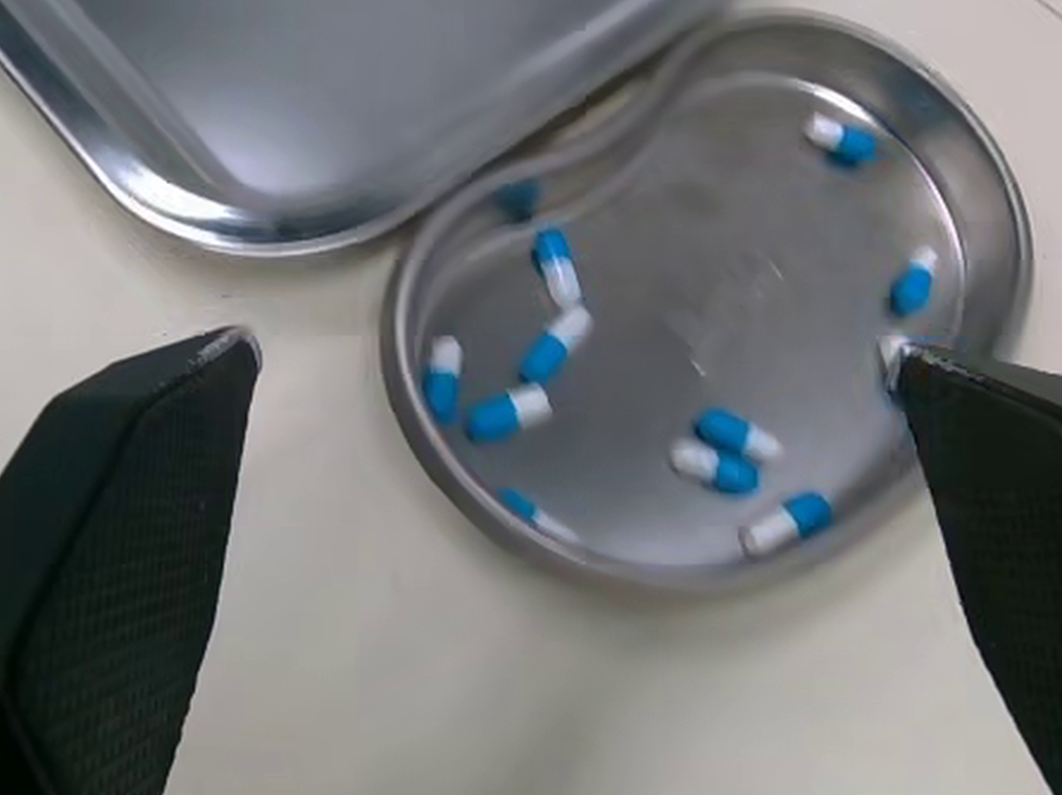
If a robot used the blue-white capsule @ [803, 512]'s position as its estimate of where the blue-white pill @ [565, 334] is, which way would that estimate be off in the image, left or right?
Right
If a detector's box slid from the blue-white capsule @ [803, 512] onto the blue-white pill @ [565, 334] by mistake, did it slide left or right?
Left
